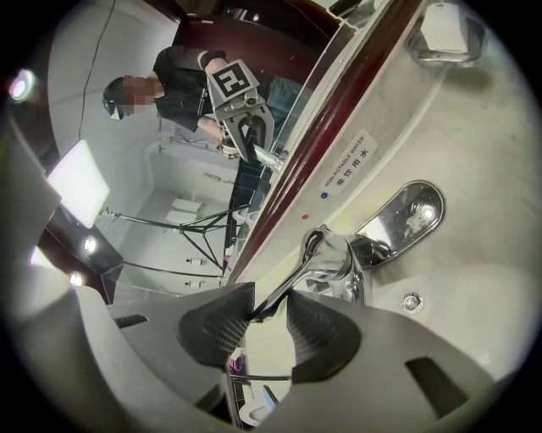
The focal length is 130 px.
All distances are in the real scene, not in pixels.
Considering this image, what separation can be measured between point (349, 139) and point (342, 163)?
0.033 meters

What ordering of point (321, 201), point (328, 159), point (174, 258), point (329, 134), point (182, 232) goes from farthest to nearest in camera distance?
point (174, 258), point (182, 232), point (321, 201), point (328, 159), point (329, 134)

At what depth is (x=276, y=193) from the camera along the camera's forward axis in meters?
0.184

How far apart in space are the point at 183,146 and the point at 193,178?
1.453 feet

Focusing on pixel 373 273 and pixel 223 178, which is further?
pixel 223 178

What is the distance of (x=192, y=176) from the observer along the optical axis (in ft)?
5.070

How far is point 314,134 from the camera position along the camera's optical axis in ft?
0.400

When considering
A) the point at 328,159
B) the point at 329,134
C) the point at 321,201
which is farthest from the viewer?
the point at 321,201

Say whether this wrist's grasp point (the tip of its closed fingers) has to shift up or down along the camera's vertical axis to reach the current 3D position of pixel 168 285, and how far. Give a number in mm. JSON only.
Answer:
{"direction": "down", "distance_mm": 579}

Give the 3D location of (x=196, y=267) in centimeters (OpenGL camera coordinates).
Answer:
(-78.0, -48.9, -114.8)

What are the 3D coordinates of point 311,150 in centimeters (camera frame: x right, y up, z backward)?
(4.5, 8.1, -13.4)

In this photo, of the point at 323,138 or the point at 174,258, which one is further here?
the point at 174,258

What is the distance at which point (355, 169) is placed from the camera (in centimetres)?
15.7

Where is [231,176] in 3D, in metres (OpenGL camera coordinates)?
(-0.567, 0.606, -1.679)

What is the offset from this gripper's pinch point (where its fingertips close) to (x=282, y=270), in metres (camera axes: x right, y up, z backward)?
(0.034, -0.084, -0.227)

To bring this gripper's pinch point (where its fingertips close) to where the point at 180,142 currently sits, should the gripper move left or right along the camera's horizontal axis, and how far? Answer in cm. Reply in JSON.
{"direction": "left", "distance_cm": 113.3}

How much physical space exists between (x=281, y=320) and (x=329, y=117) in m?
0.412

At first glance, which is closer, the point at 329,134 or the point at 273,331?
the point at 329,134

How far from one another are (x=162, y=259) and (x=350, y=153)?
156.3 centimetres

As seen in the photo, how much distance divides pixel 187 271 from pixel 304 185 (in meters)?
1.395

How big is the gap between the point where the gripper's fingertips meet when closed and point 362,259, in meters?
0.138

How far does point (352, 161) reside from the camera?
0.148m

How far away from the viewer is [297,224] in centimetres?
23.8

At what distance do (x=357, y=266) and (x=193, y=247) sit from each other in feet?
4.919

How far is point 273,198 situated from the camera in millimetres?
191

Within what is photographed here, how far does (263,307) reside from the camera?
0.091 m

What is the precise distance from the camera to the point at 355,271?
123 mm
